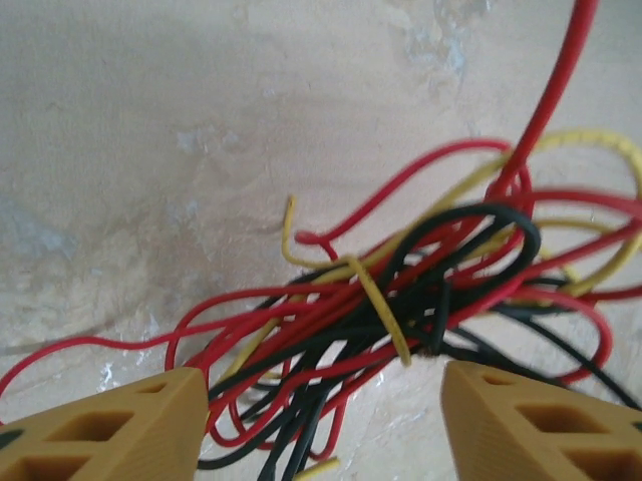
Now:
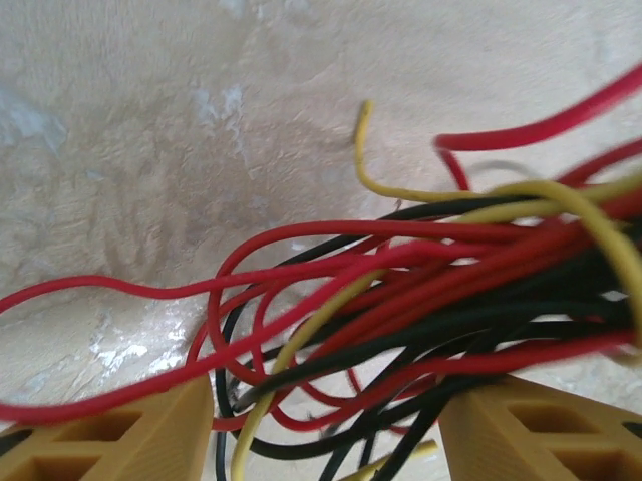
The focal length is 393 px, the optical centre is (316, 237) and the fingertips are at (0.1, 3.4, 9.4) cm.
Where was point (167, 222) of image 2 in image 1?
[149, 299]
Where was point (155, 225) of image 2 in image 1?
[141, 302]
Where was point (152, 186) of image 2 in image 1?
[137, 274]
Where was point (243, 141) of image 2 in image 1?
[201, 235]
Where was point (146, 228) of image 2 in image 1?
[135, 305]
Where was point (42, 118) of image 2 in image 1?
[61, 237]
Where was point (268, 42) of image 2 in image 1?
[213, 166]
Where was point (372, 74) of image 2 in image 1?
[292, 176]
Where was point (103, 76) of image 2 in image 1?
[101, 205]
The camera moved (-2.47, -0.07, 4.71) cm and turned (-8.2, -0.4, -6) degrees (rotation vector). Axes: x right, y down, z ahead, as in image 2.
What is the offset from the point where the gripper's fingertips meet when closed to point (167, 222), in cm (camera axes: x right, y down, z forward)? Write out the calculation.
In image 1: (149, 299)
Lens distortion: small
With the camera's turn undone = (149, 299) rotated by (8.2, 0.4, 6) degrees = (151, 225)
Parallax in x = 151 − 167 = -16 px
Pixels from centre = 151 − 316 = -165 px
Depth = (focal length × move right − pixels from centre × move ahead) / parallax = (393 × (-2.47) − (-165) × 4.71) / (-16) = (-970.71 − (-777.15)) / (-16) = -193.56 / (-16) = 12.1 cm
Right of the camera = (x − centre x) × depth / focal length = (167 − 316) × 12.1 / 393 = -4.6 cm
Down from the camera = (y − centre y) × depth / focal length = (222 − 237) × 12.1 / 393 = -0.5 cm
From the fingertips = (right, down, depth) − fingertips = (-4.6, -0.5, 12.1) − (0.1, 3.4, 9.4) = (-4.7, -3.9, 2.7) cm
Between the fingers? no
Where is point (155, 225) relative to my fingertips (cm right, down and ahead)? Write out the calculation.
In image 1: (141, 302)
Lens distortion: small, but the point shifts too little to triangulate reliably
Depth by eye ≈ 11.6 cm
Right of the camera = (x − centre x) × depth / focal length = (155 − 316) × 11.6 / 393 = -4.8 cm
Down from the camera = (y − centre y) × depth / focal length = (225 − 237) × 11.6 / 393 = -0.4 cm
From the fingertips = (right, down, depth) − fingertips = (-4.8, -0.4, 11.6) − (0.1, 3.4, 9.4) = (-4.9, -3.8, 2.2) cm
Between the fingers? no
